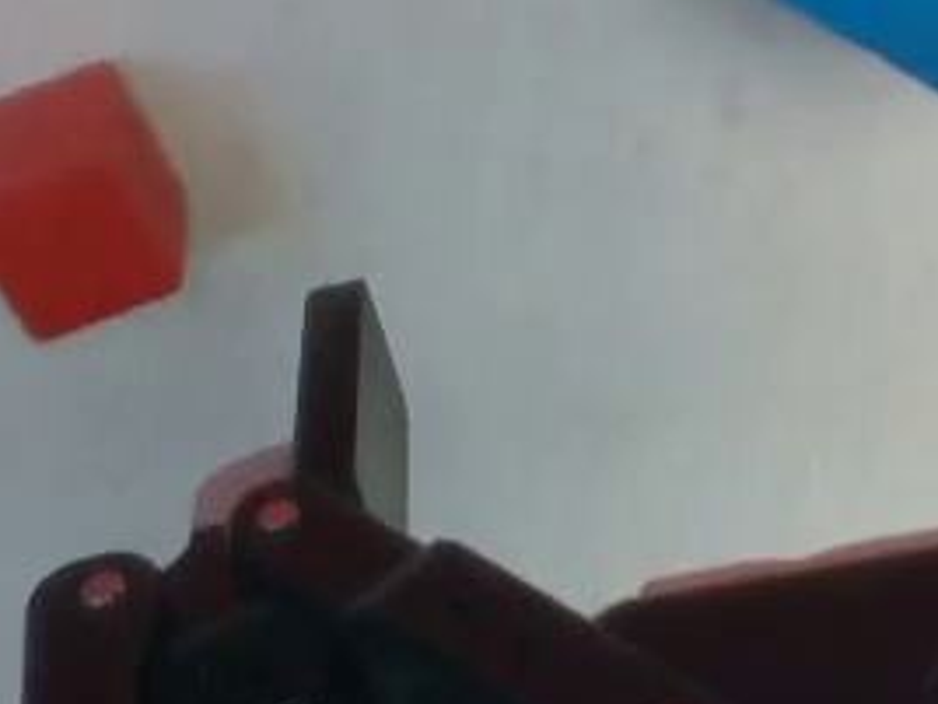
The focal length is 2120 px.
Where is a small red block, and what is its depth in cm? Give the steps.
Location: (64, 180)
Edge pixels: (24, 92), (110, 317)
Span in pixels = sqrt((110 - 24)^2 + (317 - 92)^2) = 241 px
True span: about 3.9 cm
Depth = focal length * true span / span in pixels = 2120 * 3.9 / 241 = 34.3 cm
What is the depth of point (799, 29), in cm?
35.7
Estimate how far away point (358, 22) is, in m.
0.352
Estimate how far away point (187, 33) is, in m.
0.352
